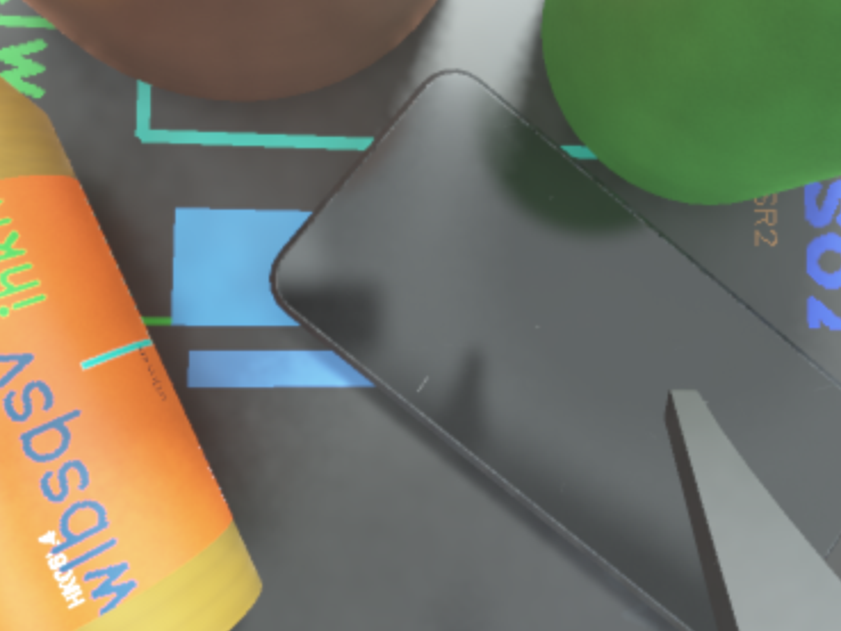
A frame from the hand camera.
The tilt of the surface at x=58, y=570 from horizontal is 8 deg.
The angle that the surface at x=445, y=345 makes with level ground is 0 deg.
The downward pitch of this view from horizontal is 83 deg.
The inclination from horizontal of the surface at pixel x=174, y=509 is 54 deg.
